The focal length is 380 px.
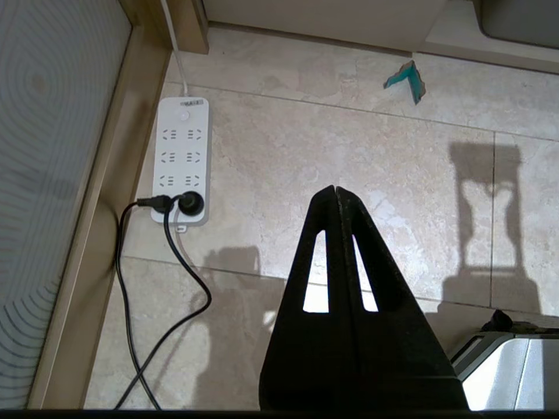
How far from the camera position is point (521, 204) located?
655 millimetres

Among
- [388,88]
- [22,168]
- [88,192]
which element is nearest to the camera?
[22,168]

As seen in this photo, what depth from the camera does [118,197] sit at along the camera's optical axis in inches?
24.26

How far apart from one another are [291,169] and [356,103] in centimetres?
17.6

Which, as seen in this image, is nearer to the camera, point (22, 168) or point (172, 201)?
point (22, 168)

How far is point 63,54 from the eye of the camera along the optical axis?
45.9 centimetres

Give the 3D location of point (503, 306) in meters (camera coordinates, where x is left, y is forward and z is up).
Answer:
(-0.380, 0.617, -0.165)

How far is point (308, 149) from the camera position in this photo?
0.680 meters

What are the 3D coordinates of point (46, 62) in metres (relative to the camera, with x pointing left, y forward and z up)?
(0.257, 0.434, 0.162)

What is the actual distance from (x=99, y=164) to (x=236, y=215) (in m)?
0.221

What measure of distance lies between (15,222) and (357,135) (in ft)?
1.708

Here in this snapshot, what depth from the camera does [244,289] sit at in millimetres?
625

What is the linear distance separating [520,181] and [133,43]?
69.9 centimetres

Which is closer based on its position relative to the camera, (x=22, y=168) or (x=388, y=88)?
(x=22, y=168)

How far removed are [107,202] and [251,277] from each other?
249mm

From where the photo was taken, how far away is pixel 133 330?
24.08 inches

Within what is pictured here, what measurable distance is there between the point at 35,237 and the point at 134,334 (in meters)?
0.231

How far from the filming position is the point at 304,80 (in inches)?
27.92

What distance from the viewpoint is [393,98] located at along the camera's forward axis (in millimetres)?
701

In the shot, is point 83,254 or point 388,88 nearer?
point 83,254

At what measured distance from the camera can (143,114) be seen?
0.659 m

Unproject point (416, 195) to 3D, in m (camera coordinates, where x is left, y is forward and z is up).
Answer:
(-0.242, 0.660, 0.026)

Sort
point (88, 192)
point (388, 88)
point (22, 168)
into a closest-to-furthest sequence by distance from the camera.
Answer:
point (22, 168) → point (88, 192) → point (388, 88)
